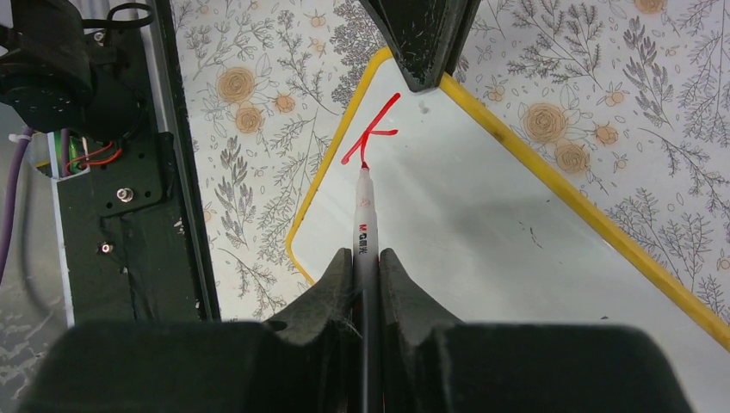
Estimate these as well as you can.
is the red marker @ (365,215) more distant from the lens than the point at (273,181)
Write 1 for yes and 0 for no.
0
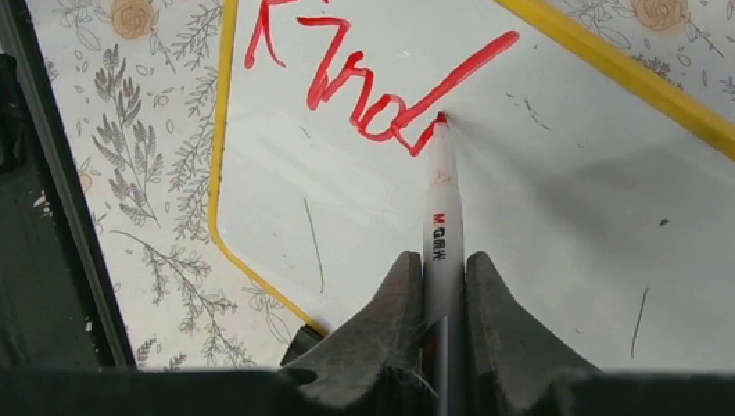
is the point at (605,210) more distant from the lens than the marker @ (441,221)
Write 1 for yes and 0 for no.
1
